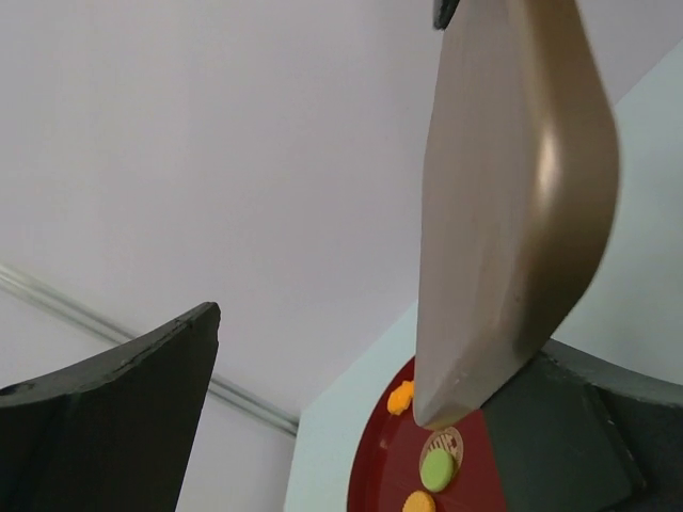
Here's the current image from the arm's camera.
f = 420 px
Relative to the camera, the spot at pixel 578,355 sits at a depth of 0.09 meters.
The scene depth at the spot at pixel 572,352 is 0.10 meters.
Checking the spot at pixel 340,41 against the spot at pixel 83,271, the one with less depth is the spot at pixel 340,41.
The actual distance between the spot at pixel 83,271 and the spot at pixel 224,387 is close to 0.35 meters.
